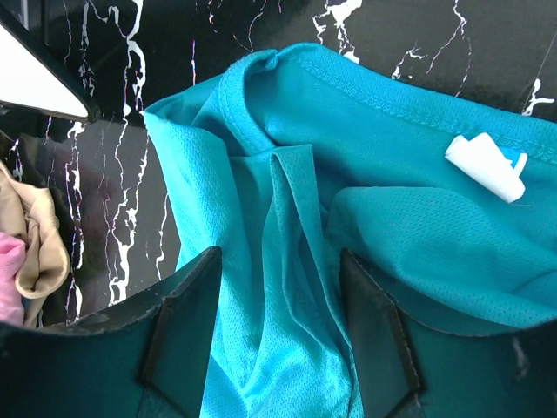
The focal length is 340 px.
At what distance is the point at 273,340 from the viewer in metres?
0.146

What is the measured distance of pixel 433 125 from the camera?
12.9 centimetres

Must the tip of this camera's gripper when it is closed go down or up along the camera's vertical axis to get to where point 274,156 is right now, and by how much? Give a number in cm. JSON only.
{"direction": "up", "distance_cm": 4.1}

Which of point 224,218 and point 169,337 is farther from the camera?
point 224,218

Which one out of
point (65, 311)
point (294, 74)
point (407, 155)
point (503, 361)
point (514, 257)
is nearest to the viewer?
point (503, 361)

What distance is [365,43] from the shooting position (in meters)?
0.142

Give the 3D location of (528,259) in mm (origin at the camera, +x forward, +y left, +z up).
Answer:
(110, -81, -15)

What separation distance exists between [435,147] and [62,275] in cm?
28.1

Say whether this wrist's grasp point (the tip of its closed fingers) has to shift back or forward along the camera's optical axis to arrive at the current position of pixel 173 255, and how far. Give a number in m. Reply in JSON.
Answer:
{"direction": "forward", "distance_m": 0.068}

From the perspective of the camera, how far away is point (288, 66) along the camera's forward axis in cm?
15.4

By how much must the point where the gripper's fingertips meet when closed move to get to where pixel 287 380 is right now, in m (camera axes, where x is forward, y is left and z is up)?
(0.001, -0.004, -0.055)

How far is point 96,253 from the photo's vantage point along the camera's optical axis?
259 millimetres

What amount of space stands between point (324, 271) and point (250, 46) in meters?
0.116

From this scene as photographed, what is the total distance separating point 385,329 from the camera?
8.5cm

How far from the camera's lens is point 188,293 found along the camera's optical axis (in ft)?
0.329

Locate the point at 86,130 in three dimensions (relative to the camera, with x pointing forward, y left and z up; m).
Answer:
(0.243, 0.141, 0.059)

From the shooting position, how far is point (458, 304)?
10.7cm

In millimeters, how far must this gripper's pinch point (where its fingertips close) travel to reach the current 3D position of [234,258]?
19

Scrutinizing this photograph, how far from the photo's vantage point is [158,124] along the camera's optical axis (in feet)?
0.477

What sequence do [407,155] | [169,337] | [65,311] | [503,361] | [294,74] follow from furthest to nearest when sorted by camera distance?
1. [65,311]
2. [294,74]
3. [407,155]
4. [169,337]
5. [503,361]

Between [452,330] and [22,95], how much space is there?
264mm

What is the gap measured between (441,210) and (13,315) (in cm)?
33.2

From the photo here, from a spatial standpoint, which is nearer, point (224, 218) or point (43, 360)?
point (43, 360)

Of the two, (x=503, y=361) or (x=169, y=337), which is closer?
(x=503, y=361)

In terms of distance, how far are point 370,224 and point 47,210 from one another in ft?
0.875

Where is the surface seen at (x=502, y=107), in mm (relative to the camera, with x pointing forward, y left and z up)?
(122, -80, 38)

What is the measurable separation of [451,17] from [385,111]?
0.040 metres
